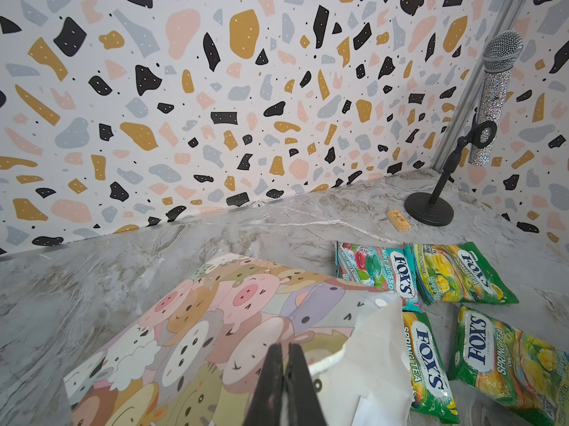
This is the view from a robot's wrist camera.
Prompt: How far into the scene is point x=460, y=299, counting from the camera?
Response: approximately 402mm

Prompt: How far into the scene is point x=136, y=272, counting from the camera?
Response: approximately 451mm

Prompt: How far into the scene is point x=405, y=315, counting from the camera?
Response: approximately 369mm

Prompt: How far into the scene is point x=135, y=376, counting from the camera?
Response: approximately 193mm

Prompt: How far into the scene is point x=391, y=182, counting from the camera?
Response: approximately 705mm

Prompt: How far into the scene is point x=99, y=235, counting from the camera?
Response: approximately 535mm

